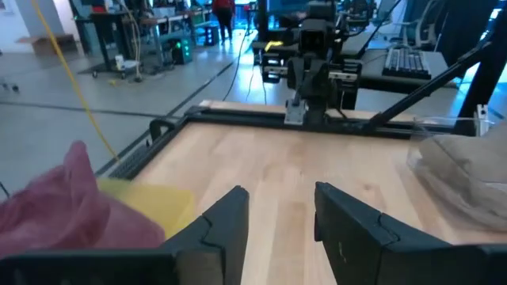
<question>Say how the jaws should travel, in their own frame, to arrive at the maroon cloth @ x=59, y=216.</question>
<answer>21.8 cm left, then 10.7 cm down, then 12.9 cm forward</answer>
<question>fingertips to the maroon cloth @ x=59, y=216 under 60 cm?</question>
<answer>yep</answer>
